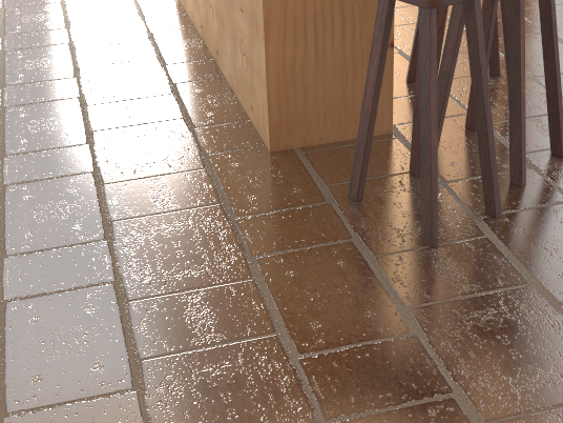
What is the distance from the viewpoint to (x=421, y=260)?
3.09 metres

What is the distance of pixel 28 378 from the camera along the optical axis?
2649 mm

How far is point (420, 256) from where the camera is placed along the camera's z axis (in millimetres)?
3115

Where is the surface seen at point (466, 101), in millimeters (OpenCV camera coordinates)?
(834, -495, 4194)

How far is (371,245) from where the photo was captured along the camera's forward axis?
3.18 m

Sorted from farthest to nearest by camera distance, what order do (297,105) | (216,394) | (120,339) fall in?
1. (297,105)
2. (120,339)
3. (216,394)

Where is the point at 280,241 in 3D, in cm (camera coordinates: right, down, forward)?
(0, 10, 323)

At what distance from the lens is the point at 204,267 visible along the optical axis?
10.2ft

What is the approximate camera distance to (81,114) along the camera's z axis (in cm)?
425

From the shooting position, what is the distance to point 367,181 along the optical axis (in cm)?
358

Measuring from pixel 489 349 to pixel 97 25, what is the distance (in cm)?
347

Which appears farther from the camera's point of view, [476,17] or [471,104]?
[471,104]

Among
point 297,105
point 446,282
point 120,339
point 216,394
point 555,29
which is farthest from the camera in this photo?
point 297,105

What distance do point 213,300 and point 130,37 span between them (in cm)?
262

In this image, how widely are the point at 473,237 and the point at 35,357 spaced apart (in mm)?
1489

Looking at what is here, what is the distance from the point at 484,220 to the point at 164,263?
3.70 ft

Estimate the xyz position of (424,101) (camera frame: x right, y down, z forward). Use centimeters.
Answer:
(46, -35, 299)

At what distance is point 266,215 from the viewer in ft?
11.1

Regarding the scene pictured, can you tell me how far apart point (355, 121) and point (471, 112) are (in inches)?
19.1

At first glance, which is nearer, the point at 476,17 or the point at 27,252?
the point at 476,17

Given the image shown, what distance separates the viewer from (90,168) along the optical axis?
148 inches

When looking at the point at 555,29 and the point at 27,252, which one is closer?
the point at 27,252

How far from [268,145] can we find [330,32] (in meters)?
0.54
